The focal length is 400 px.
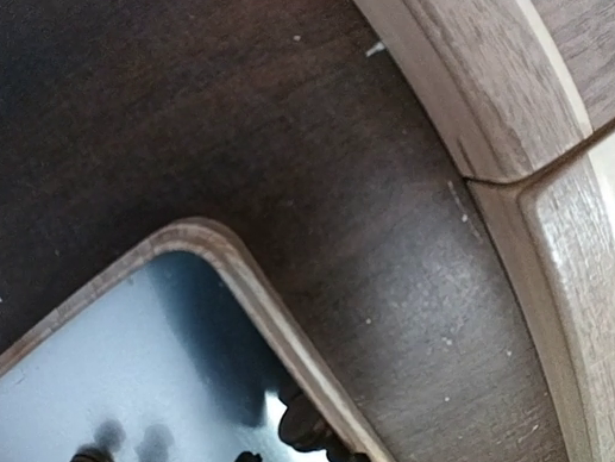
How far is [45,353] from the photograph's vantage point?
0.095m

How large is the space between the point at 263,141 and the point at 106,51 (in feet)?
0.145

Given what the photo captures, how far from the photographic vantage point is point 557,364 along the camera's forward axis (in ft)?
0.287

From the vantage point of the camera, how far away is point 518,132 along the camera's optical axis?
63mm

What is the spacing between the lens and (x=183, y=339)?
9.5 centimetres

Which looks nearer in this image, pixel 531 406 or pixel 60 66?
pixel 60 66

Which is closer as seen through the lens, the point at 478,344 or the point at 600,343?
the point at 600,343

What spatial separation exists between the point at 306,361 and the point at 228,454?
0.153 ft

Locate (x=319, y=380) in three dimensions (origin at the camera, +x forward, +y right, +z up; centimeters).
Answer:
(8.8, 0.3, -3.4)

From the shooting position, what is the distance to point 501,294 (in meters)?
0.098

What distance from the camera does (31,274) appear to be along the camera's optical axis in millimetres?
91

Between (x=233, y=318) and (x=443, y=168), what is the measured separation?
62 mm

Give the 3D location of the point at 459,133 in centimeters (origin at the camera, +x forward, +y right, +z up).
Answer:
(7.6, 3.1, 2.0)

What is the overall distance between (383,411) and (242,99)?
8.9 cm

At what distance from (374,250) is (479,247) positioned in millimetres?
28

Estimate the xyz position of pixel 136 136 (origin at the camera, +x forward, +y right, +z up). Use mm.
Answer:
(85, -39, 22)

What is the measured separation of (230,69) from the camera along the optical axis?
8.3 cm

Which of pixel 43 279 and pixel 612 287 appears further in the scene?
pixel 43 279

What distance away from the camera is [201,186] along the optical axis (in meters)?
0.088

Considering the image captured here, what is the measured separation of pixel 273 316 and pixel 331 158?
3.7 cm

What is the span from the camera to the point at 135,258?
0.077 m
